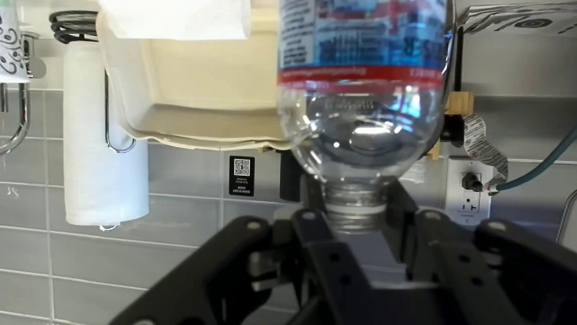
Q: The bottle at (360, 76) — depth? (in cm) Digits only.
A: 12.7
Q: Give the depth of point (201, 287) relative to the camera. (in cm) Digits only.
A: 9.2
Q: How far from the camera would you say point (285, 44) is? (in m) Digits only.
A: 0.142
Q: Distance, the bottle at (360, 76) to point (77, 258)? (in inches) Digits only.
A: 33.8
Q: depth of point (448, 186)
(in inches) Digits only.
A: 24.7
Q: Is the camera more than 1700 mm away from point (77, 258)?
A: Nope.
